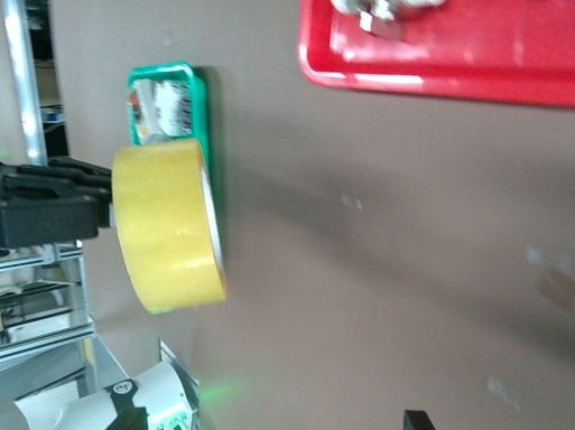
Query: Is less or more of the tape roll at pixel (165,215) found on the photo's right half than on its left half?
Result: less
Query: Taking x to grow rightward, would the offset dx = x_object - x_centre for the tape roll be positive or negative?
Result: negative
